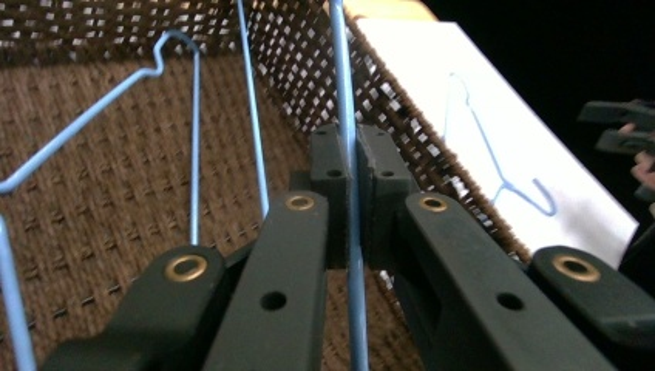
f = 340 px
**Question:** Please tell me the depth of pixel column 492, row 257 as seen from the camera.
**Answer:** Pixel column 492, row 257 sits about 6.3 centimeters away.

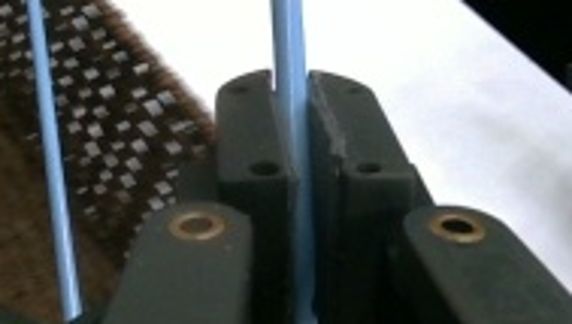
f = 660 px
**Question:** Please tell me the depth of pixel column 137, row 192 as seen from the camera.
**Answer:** Pixel column 137, row 192 sits about 28.2 centimeters away.

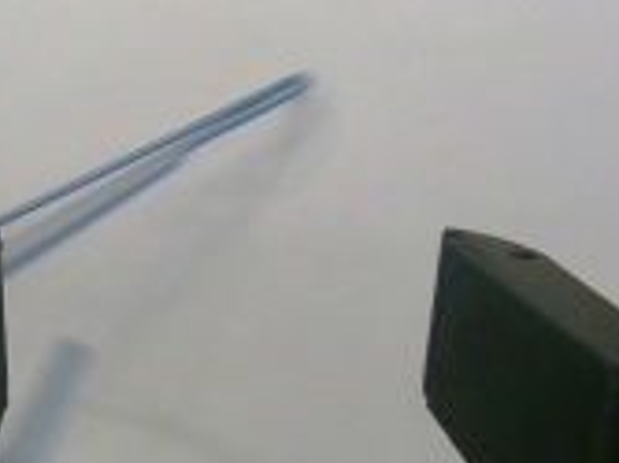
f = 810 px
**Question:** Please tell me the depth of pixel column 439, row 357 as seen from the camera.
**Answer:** Pixel column 439, row 357 sits about 11.2 centimeters away.

